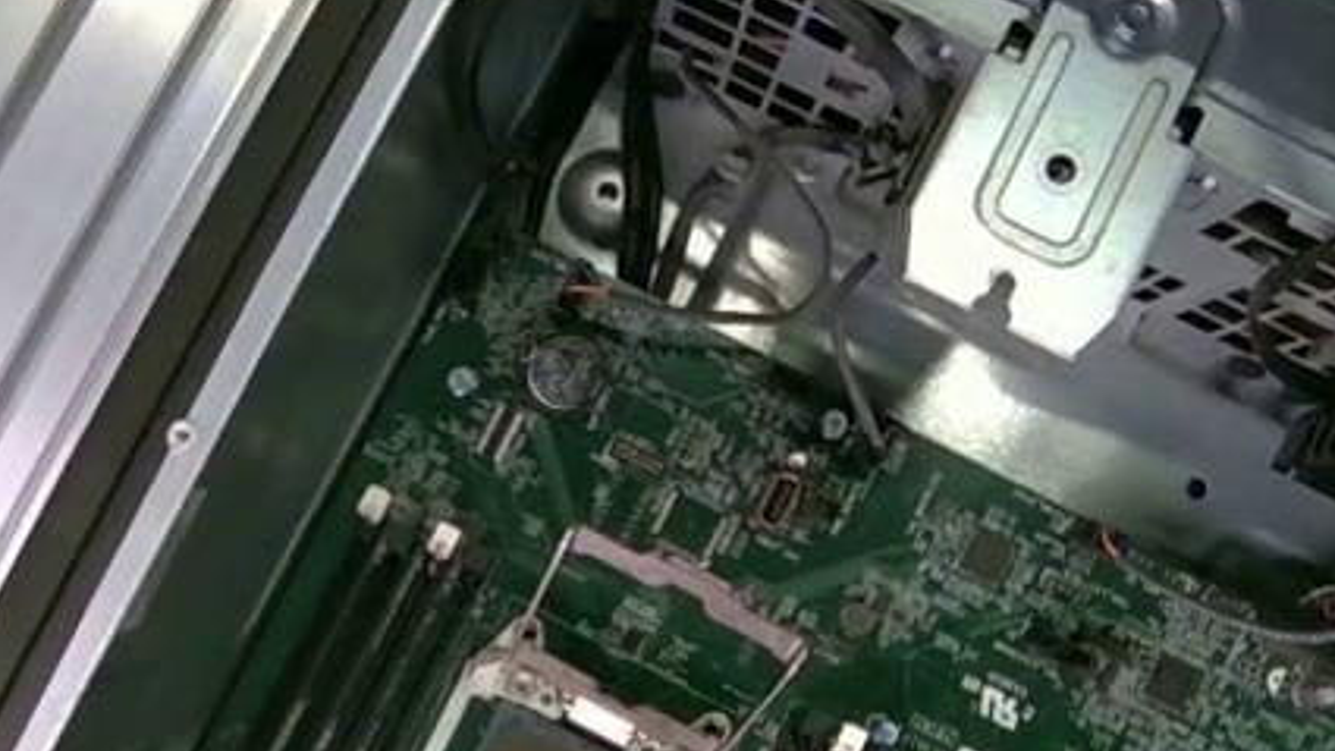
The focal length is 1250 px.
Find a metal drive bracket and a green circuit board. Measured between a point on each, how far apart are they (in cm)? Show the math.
Metal drive bracket: pixel (1063, 158), depth ≈ 25.7 cm
Green circuit board: pixel (981, 639), depth ≈ 33.0 cm
Gap in the image plane ≈ 11.0 cm
Depth gap = 33.0 - 25.7 = 7.3 cm
Total distance = √(gap in the image plane² + depth gap²) = √(11.0² + 7.3²) = 13.2 cm
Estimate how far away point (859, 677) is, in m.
0.33
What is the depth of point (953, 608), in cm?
33.1
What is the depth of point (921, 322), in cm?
35.1
